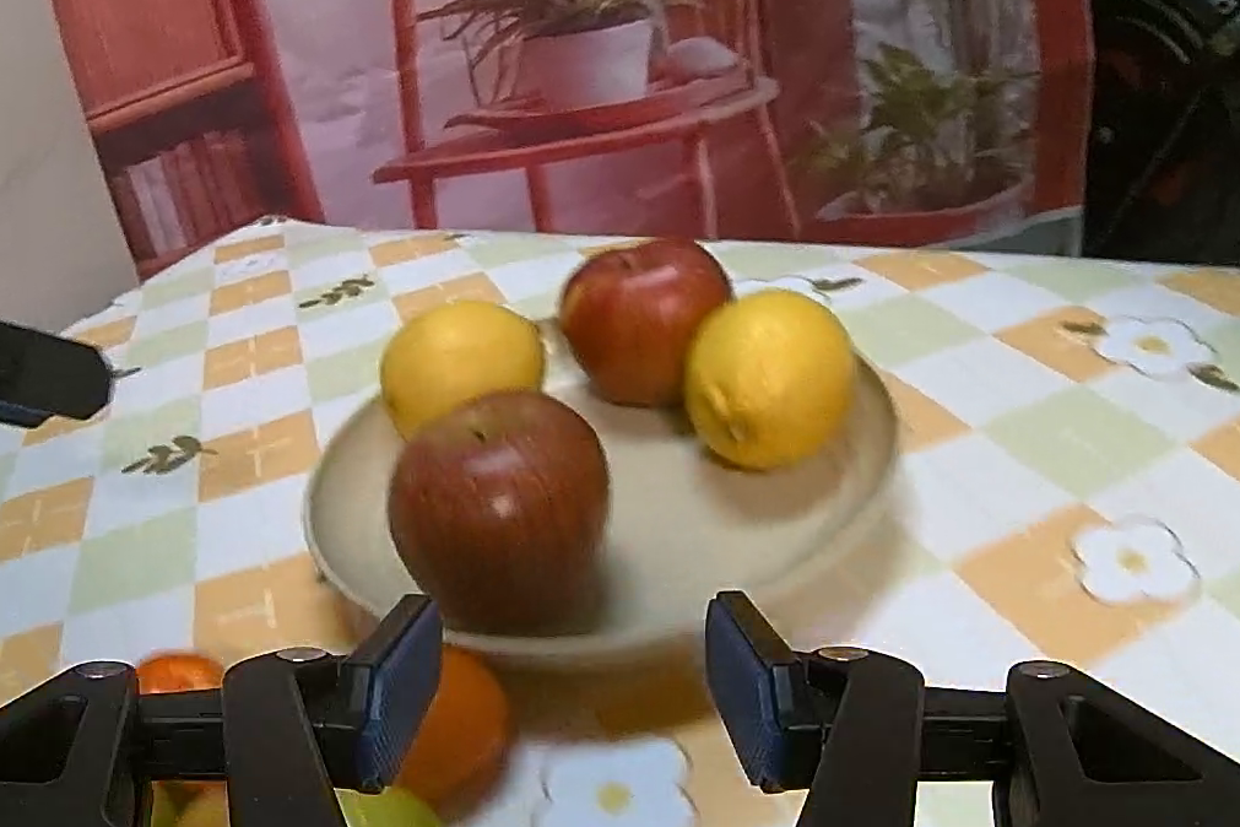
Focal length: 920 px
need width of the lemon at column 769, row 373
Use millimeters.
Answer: Approximately 53 millimeters.
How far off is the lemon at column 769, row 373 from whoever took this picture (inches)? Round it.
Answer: Estimated at 11 inches.
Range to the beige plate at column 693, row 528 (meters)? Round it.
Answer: The camera is 0.28 meters from the beige plate at column 693, row 528.
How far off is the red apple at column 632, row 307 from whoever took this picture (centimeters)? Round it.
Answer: 32 centimeters or so.
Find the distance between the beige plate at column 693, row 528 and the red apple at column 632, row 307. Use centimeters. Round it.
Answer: 8 centimeters or so.
